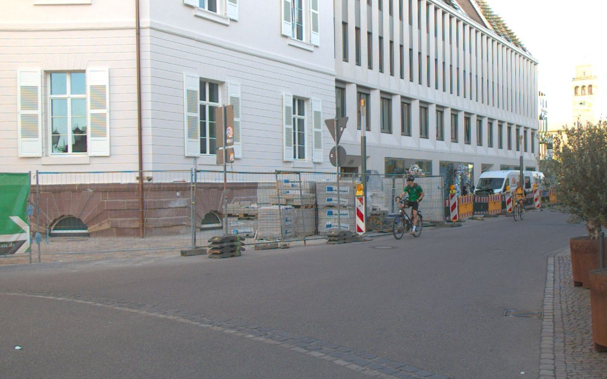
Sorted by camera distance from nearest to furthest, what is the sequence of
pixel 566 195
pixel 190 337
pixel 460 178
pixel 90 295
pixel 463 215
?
pixel 566 195 < pixel 190 337 < pixel 90 295 < pixel 463 215 < pixel 460 178

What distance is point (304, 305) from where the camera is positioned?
8.90 m

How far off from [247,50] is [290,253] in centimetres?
1233

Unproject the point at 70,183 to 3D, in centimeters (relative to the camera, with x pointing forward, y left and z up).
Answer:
(2161, 759, 18)

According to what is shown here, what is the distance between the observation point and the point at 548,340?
23.0 ft

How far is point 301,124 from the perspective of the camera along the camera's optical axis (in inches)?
1139

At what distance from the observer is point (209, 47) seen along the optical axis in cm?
2348

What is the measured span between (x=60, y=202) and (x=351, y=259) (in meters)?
11.9

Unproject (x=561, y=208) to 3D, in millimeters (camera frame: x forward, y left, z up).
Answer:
(6409, -2613, -185)

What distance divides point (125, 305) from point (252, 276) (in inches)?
113

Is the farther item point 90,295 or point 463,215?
point 463,215

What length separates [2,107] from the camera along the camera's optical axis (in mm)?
21656

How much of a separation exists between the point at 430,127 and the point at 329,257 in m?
28.6

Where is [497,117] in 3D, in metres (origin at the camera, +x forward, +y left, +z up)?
(52.27, -15.94, 5.60)

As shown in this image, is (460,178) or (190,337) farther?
(460,178)

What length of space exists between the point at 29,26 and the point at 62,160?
166 inches

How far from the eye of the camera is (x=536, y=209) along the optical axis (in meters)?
38.3

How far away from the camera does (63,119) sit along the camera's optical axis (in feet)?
71.8

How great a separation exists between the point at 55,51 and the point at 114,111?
269 centimetres

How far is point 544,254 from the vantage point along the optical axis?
14865 mm

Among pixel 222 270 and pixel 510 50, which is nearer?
pixel 222 270

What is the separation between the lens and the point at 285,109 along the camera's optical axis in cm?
2705

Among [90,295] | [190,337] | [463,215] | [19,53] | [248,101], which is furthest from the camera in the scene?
[463,215]
